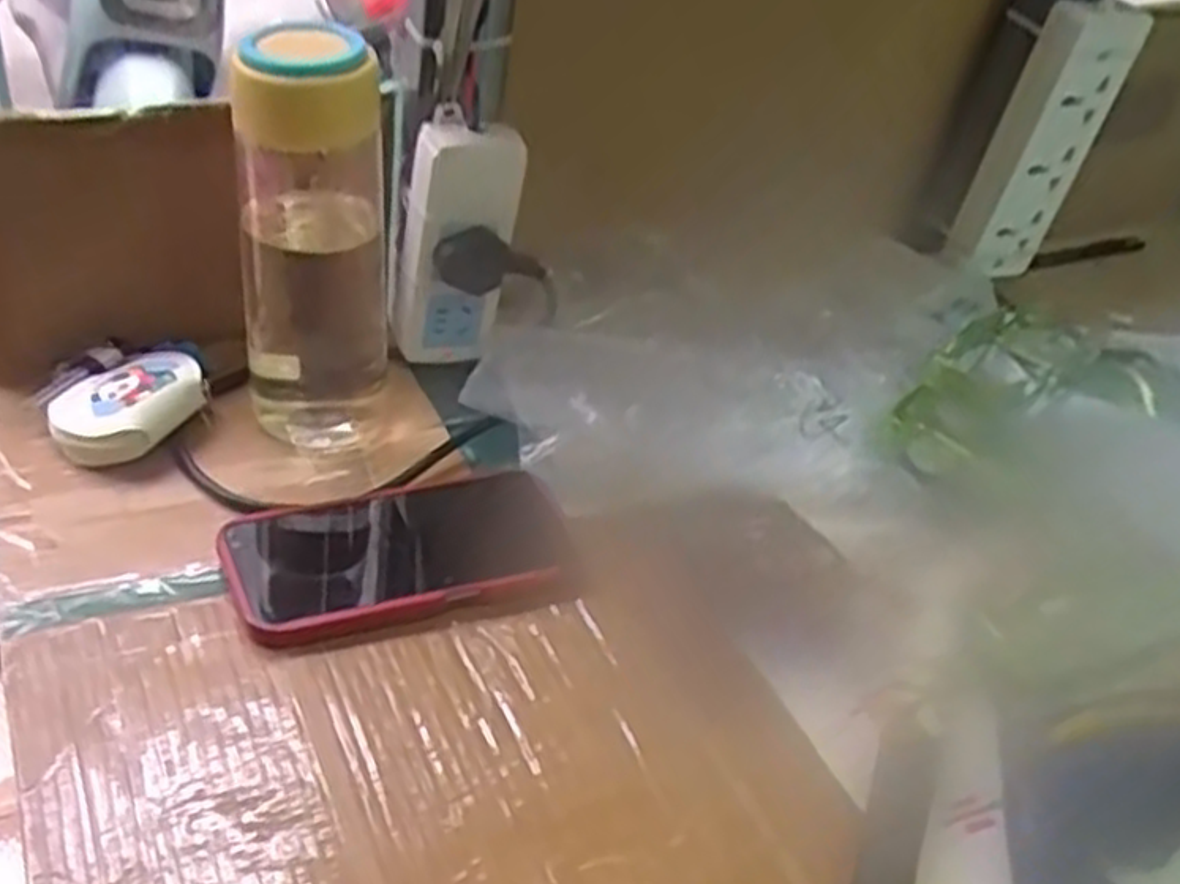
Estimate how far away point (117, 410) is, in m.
0.558
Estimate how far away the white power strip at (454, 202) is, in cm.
59.9
